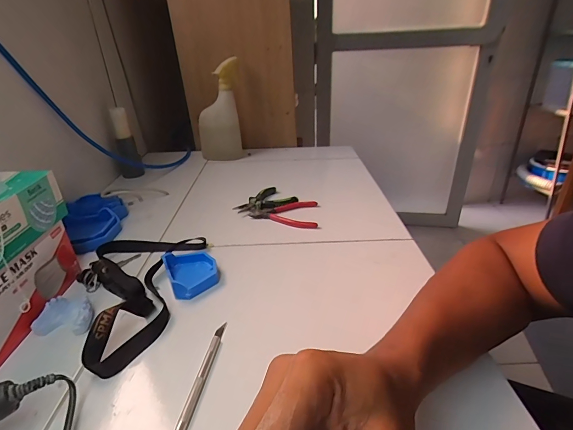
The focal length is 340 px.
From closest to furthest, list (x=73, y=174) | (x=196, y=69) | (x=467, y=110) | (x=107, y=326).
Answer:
(x=107, y=326)
(x=73, y=174)
(x=196, y=69)
(x=467, y=110)

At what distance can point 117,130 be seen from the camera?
2.399 feet

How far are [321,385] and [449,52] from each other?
1779 mm

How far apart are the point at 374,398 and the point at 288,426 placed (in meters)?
0.056

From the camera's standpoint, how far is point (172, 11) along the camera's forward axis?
2.485 feet

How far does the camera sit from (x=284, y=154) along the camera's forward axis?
0.915 m

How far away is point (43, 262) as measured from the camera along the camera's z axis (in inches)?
15.46

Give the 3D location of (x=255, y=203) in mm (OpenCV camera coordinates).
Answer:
(-57, -22, 621)

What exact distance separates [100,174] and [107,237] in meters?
0.297

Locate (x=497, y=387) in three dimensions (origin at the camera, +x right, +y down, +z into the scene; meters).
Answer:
(0.185, 0.151, 0.294)

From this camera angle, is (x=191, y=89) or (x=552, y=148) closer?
(x=191, y=89)

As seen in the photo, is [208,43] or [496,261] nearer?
[496,261]

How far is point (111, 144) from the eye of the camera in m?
0.742

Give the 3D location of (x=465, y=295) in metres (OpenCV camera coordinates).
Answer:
(0.166, 0.074, 0.310)

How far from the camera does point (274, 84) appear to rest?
2.872ft

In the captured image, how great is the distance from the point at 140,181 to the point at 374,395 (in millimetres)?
757

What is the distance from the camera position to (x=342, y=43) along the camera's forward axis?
1.544 meters

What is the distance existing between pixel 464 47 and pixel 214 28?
4.097ft

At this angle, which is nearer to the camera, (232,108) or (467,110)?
(232,108)

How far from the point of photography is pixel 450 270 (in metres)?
0.352

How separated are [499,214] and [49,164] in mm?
2115

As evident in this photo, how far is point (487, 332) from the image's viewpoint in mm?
298

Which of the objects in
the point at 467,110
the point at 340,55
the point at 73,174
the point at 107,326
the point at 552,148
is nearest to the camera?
the point at 107,326
